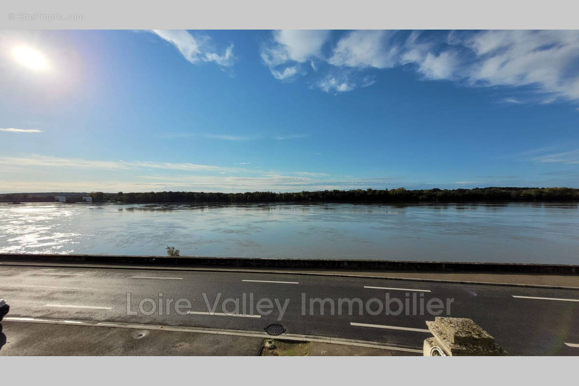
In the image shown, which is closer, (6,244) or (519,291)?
(519,291)

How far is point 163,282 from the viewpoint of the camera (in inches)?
409

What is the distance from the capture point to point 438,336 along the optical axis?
3.41 metres

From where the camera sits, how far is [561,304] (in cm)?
801

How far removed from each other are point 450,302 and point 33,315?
496 inches

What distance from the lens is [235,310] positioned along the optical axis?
7805mm

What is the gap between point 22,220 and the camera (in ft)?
189

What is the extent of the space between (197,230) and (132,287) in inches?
1240

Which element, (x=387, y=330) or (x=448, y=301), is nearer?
(x=387, y=330)

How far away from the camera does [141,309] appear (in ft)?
25.8

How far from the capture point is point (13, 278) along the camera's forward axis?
10.9 metres

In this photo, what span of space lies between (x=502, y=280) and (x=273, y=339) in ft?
32.0

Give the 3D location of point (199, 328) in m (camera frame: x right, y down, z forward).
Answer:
(-2.32, 3.50, 6.61)

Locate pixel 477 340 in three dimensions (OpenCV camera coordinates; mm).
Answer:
(2164, 1697, 2955)

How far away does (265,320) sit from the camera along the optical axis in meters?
7.12

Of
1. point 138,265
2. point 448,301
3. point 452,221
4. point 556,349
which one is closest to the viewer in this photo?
point 556,349

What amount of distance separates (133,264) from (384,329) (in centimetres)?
1208

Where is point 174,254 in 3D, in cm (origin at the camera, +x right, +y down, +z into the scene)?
(-836, 449, 1873)

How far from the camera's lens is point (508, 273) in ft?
36.1

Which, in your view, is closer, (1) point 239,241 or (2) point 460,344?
(2) point 460,344

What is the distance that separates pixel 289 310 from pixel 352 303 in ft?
6.74

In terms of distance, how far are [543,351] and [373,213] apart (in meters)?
62.6

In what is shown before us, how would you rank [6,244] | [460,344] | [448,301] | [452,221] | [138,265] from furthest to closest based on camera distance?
[452,221] → [6,244] → [138,265] → [448,301] → [460,344]
